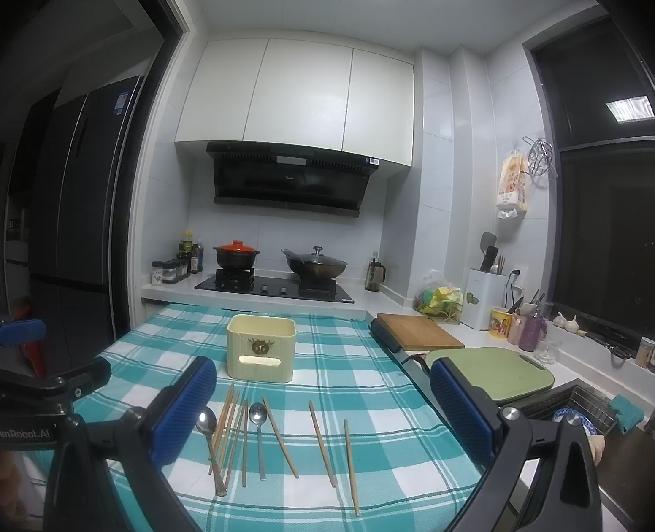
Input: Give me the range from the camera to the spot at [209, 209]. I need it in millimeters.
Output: 1500 mm or so.
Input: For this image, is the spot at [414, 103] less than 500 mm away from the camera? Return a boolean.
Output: False
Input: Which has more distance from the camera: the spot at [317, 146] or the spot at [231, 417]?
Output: The spot at [317, 146] is the farther one.
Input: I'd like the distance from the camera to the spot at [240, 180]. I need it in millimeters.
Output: Estimated at 1351 mm.
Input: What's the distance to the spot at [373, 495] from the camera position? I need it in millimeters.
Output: The spot at [373, 495] sits about 262 mm away.
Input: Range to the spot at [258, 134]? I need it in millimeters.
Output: I'd estimate 1135 mm.
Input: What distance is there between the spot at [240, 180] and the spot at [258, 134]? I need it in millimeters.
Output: Somewhere around 312 mm.
